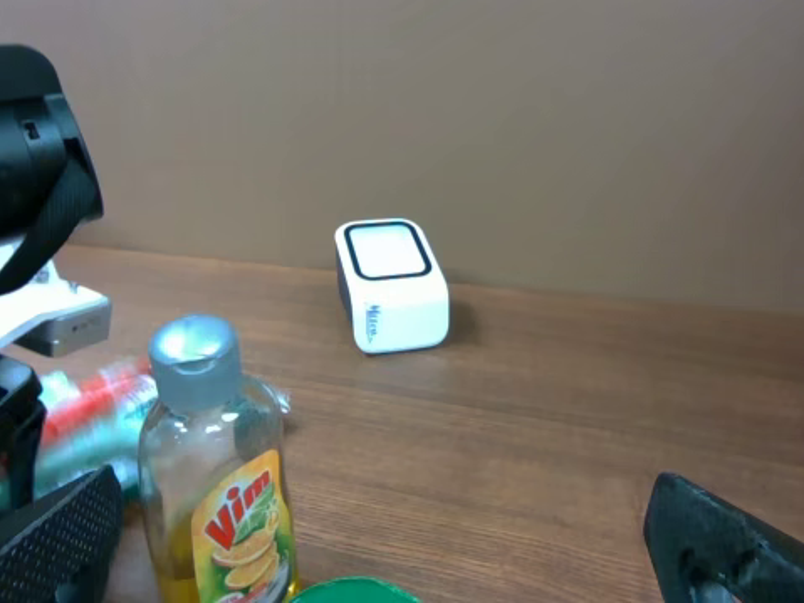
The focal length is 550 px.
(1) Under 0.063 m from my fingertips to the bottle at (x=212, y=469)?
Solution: No.
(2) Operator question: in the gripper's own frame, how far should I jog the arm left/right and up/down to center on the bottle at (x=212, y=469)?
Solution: Left by 0.064 m; down by 0.069 m.
